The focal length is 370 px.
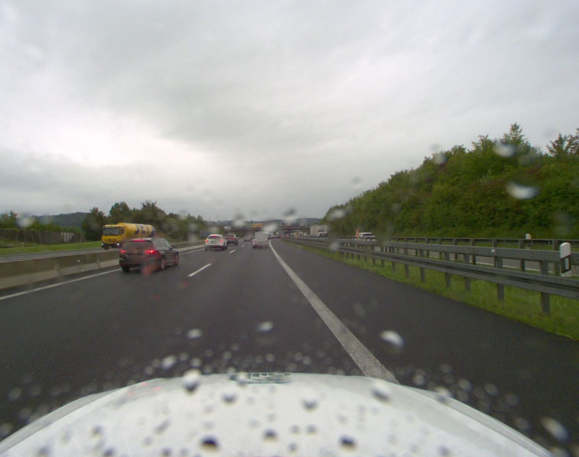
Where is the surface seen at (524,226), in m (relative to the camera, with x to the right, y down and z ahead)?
(19.69, -0.15, 33.64)

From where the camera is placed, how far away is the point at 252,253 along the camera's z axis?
30.4m

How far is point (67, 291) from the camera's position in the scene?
10045 millimetres

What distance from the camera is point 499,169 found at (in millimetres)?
42950

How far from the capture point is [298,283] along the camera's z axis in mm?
11532

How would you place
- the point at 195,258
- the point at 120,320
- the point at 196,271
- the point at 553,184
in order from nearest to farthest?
the point at 120,320 < the point at 196,271 < the point at 195,258 < the point at 553,184

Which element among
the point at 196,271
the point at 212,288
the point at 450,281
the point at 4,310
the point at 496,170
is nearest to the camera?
the point at 4,310

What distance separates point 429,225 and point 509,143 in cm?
1215

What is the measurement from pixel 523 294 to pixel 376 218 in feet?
213

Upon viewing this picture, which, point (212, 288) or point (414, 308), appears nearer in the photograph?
point (414, 308)

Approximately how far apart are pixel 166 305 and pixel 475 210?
3953cm

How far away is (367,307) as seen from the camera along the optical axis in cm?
780

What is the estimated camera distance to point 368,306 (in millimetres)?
7976

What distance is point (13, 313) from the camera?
7034mm

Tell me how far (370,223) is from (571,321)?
70.6 m

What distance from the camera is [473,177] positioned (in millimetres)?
45564

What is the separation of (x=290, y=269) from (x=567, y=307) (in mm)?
9619

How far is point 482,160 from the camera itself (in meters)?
45.7

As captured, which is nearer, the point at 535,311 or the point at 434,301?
the point at 535,311

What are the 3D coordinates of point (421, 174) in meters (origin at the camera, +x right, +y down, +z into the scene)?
(20.58, -8.45, 61.73)

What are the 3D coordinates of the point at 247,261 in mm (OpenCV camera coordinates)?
(-2527, 1887, 21227)

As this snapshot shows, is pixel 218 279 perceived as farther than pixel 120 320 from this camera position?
Yes

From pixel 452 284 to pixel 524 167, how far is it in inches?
1290
